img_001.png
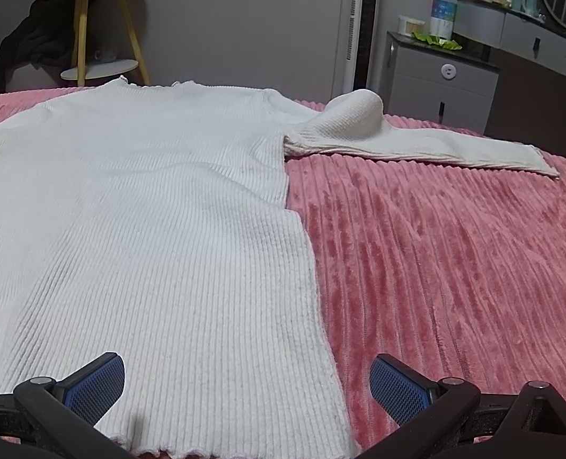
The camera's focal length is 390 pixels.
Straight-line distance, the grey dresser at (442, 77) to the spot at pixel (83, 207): 1.36 metres.
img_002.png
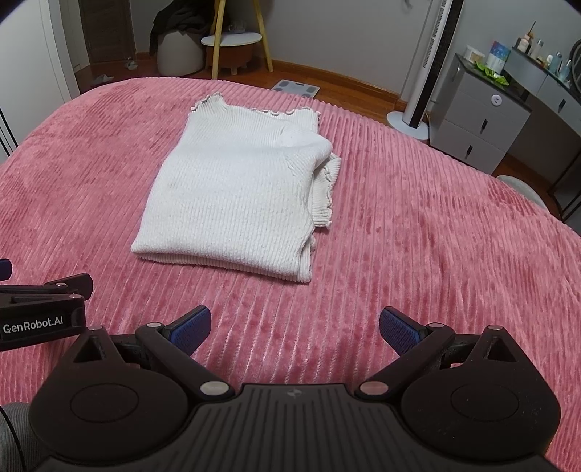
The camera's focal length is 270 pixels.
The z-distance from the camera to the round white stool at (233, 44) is 1.27 metres.
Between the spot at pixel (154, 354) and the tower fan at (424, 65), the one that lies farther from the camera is the tower fan at (424, 65).
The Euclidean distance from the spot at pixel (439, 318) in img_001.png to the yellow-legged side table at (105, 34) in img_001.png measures 2.18 metres.
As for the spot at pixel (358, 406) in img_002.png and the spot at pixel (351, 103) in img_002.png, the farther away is the spot at pixel (351, 103) in img_002.png.
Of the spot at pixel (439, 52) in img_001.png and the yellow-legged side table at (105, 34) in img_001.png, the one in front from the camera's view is the spot at pixel (439, 52) in img_001.png.
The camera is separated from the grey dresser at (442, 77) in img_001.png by 1.29 metres.
